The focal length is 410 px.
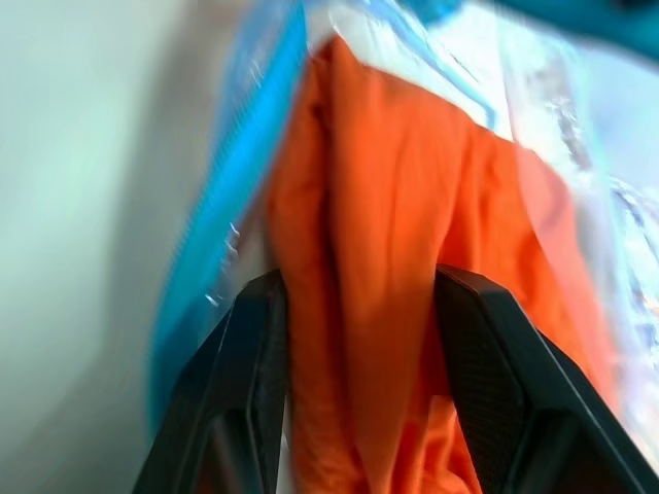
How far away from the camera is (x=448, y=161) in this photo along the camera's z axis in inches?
3.96

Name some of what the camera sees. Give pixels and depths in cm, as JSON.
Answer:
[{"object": "orange cloth", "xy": [381, 206], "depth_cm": 9.1}]

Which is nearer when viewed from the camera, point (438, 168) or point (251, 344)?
point (251, 344)

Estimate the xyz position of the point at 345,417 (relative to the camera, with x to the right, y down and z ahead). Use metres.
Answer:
(0.005, 0.036, 0.086)

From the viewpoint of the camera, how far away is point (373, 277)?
8.5 cm

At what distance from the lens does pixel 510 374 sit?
0.203 ft

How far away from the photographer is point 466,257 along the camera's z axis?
10.1 centimetres

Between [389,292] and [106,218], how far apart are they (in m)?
0.060

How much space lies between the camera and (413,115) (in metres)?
0.100

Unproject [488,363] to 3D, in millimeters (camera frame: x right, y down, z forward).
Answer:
(28, 20, 68)

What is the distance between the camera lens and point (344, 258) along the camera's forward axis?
0.085m

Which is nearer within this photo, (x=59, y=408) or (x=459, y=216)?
(x=59, y=408)

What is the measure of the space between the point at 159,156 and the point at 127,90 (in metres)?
0.018

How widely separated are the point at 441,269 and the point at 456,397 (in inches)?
1.06

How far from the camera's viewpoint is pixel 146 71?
95 millimetres

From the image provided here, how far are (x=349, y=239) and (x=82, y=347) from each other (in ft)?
0.178

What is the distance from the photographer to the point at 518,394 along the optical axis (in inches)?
2.37
